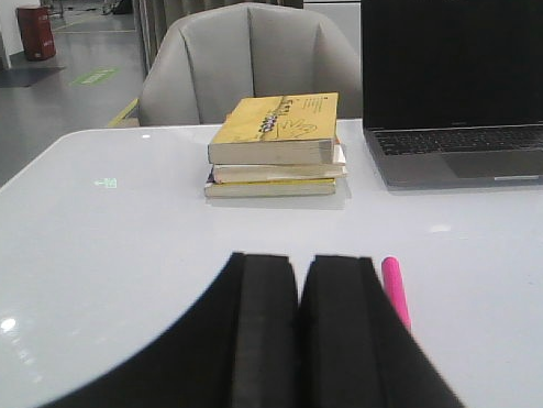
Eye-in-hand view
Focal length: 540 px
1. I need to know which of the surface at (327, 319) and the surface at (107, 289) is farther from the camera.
surface at (107, 289)
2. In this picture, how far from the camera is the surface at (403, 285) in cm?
45.4
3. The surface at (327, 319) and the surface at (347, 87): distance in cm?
103.1
